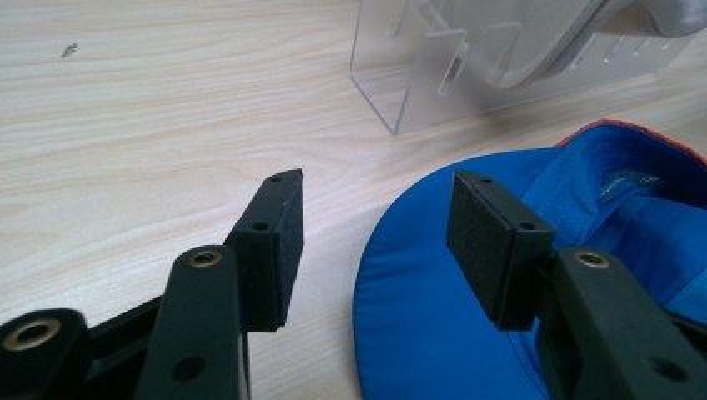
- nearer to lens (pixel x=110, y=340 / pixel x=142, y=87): pixel x=110, y=340
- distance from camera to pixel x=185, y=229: 169 mm
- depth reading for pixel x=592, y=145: 189 mm
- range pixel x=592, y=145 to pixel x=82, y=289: 249 mm
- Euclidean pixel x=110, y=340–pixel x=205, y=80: 206 mm
